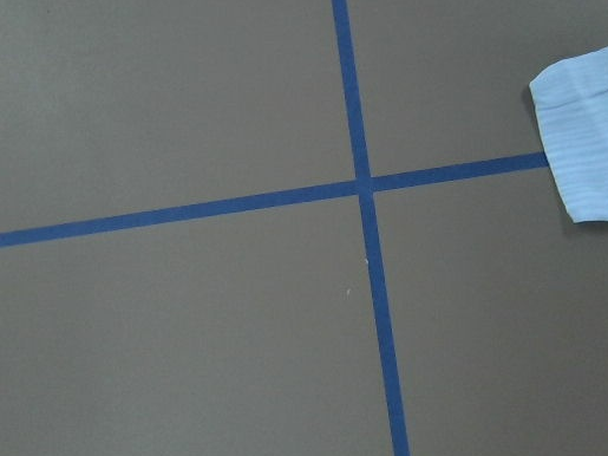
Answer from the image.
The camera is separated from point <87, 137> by 38.4 centimeters.
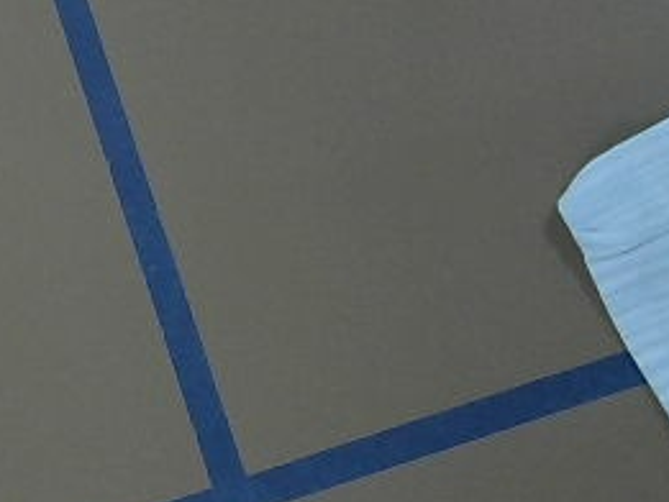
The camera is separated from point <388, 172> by 35.1 centimeters.
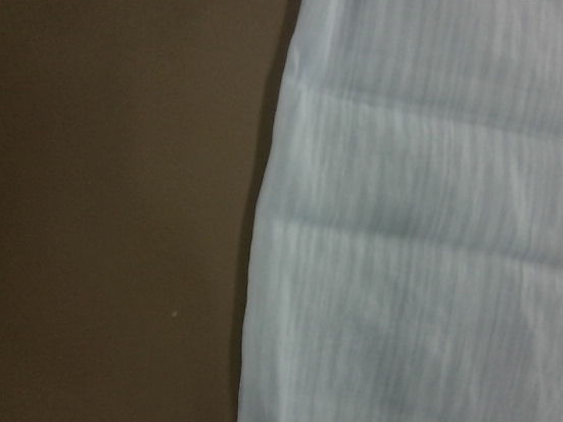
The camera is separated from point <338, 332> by 15.0 centimeters.
